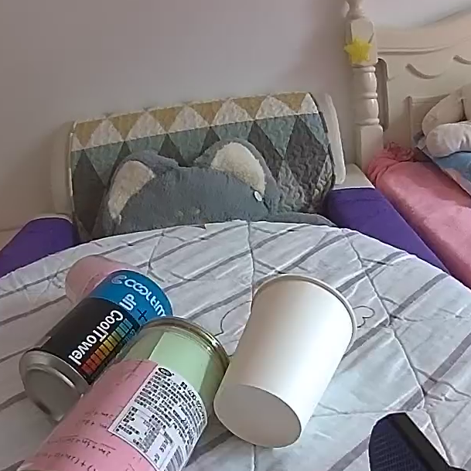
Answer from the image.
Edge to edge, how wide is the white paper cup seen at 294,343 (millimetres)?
59 millimetres
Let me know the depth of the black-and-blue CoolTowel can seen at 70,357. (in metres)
0.288 metres
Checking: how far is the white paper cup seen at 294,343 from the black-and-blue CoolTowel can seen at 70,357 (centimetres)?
13.4 centimetres
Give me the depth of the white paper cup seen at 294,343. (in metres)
0.261 metres
